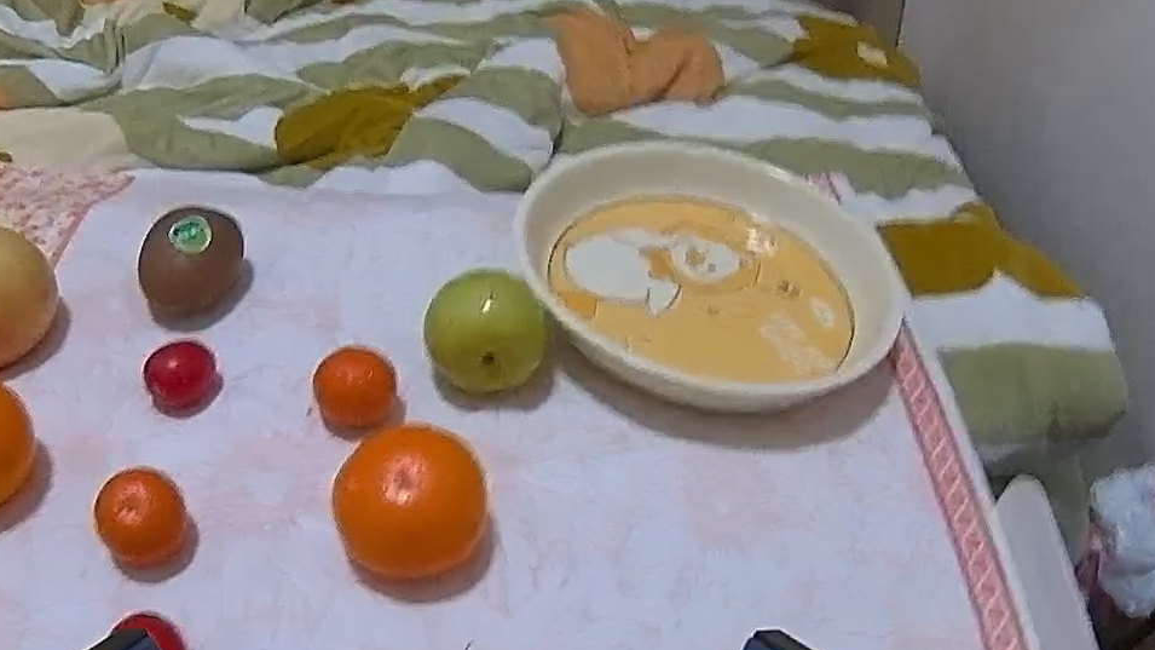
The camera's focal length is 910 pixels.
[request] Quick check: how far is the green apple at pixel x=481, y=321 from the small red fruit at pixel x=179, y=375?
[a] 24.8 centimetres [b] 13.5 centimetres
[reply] b
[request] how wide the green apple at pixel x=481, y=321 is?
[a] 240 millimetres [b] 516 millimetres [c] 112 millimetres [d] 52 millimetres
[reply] d
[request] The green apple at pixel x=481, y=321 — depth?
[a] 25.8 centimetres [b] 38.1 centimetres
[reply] b
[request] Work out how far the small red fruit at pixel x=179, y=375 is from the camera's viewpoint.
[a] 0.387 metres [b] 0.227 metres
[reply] a
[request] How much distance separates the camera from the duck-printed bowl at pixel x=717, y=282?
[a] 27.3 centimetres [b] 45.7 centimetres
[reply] b
